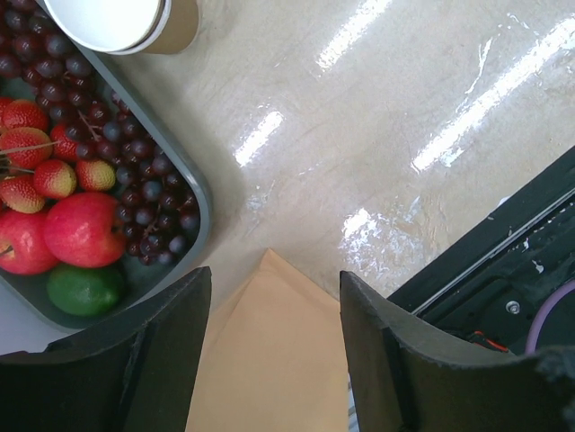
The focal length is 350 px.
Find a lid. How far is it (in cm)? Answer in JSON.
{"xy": [106, 26], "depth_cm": 24.4}
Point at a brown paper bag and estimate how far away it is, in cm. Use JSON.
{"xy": [272, 373], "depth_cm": 24.3}
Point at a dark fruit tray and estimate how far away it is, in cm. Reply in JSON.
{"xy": [145, 281], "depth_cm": 39.7}
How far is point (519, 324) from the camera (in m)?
0.366
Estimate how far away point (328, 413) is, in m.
0.248
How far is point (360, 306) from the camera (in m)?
0.104
